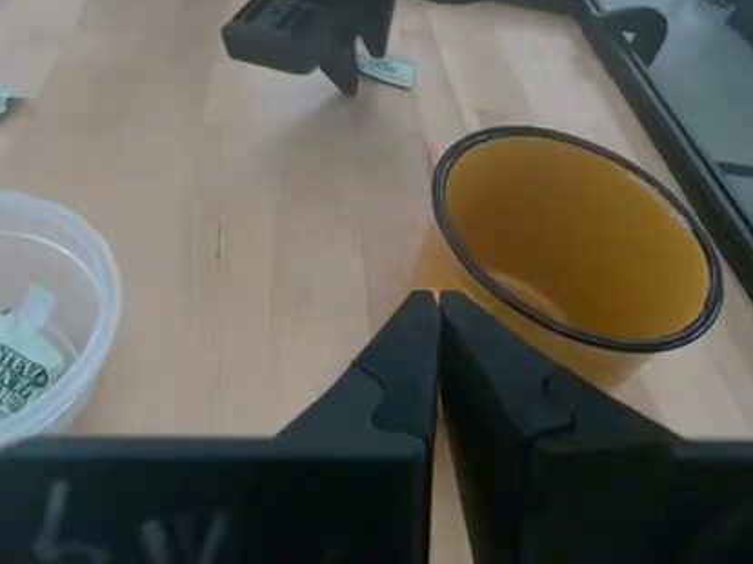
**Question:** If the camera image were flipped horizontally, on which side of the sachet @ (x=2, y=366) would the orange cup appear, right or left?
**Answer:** Left

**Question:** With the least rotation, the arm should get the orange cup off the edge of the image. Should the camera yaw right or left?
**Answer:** Left

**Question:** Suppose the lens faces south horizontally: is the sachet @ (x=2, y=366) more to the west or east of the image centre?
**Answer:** East

